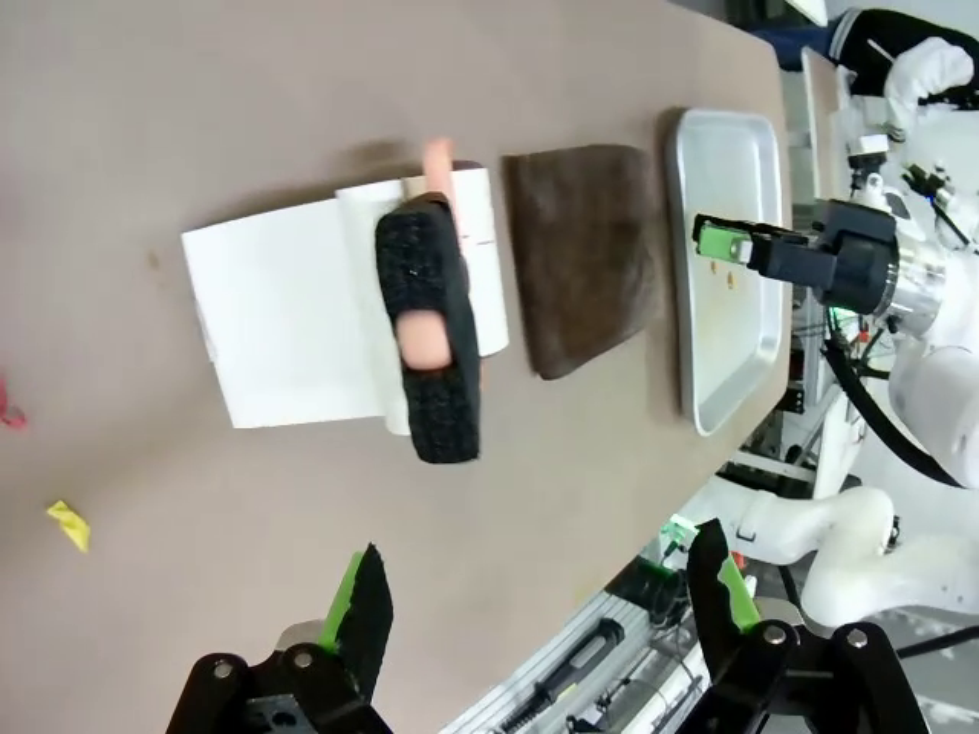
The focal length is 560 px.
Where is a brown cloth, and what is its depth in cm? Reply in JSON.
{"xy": [578, 202], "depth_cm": 40.4}
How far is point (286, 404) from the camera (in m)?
0.255
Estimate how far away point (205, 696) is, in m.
0.075
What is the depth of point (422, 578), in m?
0.377
